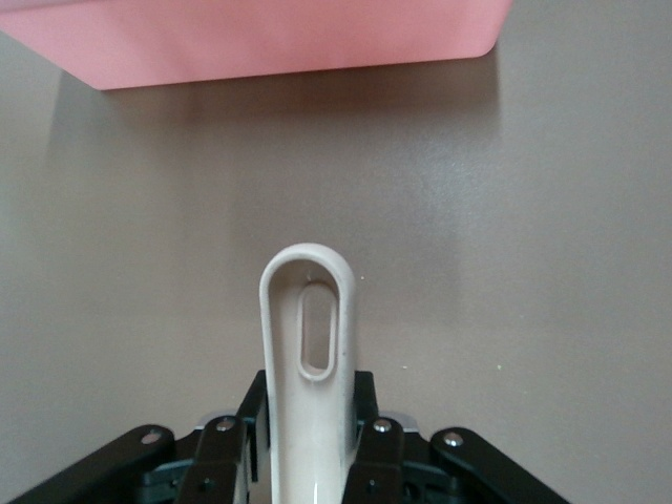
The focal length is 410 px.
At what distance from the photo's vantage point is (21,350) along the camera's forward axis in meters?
0.284

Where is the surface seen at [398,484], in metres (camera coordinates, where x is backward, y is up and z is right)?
(-0.087, -0.049, 0.013)

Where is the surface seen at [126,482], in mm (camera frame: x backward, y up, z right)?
(-98, -55, -52)

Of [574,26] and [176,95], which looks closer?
[574,26]

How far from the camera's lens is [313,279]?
14.0 centimetres

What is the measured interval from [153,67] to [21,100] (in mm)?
136

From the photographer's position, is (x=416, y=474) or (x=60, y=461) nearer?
(x=416, y=474)

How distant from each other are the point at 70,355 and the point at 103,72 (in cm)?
19.8

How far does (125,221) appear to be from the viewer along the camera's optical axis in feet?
0.945

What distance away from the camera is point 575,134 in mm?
243

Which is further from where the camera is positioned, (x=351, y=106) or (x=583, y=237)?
(x=351, y=106)

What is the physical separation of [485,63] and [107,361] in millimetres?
318

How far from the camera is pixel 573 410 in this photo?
21.8 centimetres

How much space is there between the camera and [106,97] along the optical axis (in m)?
0.310

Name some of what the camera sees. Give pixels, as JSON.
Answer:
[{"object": "dustpan handle", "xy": [308, 347]}]

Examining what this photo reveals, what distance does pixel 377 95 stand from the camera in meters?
0.270

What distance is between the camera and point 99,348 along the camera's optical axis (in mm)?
274

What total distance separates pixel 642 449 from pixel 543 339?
71 millimetres
